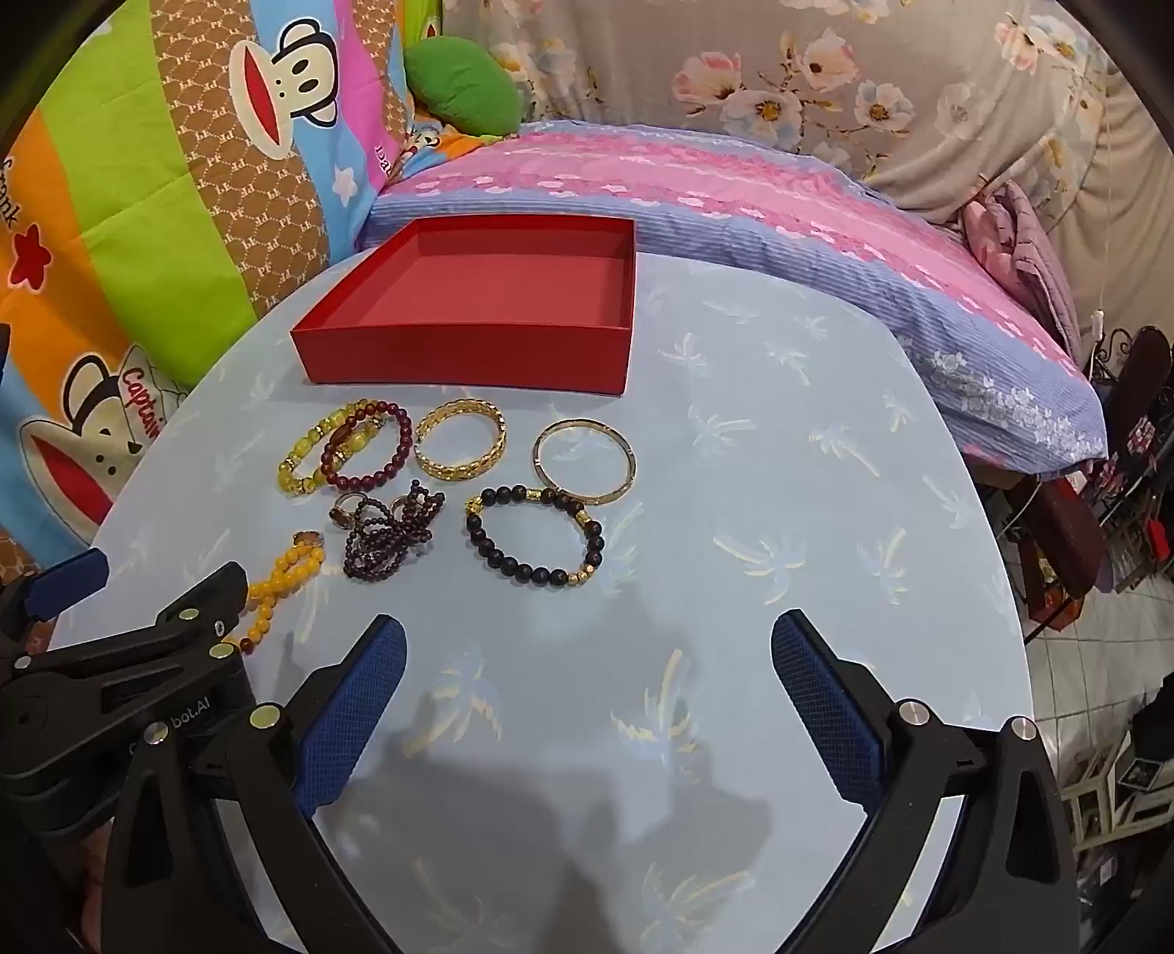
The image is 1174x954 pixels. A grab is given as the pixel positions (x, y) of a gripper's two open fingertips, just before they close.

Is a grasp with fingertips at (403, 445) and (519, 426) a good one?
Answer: Yes

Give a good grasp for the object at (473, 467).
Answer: [[398, 452], [525, 429]]

